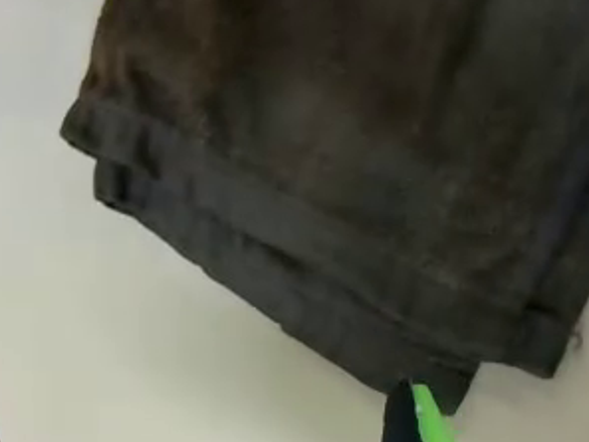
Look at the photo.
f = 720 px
Operator: Which is at less depth: pixel (22, 423) or pixel (207, 288)?
Robot: Pixel (207, 288)
Operator: Which of the two, pixel (8, 34) or pixel (482, 42), is further from the camera?
Robot: Pixel (8, 34)
Operator: Say the depth of the cloth at (379, 84). Give it in cm.
Robot: ~20.6cm
Operator: Report the point-to-point distance between the cloth at (379, 84) and pixel (482, 42). Give it in cm.
Robot: ~3.2cm
Operator: Could you tell me how far apart pixel (250, 397) and pixel (550, 149) really are, in cm?
Robot: ~12.7cm
Operator: Estimate the distance from the camera to pixel (238, 403). Give it in cm.
Robot: ~24.5cm
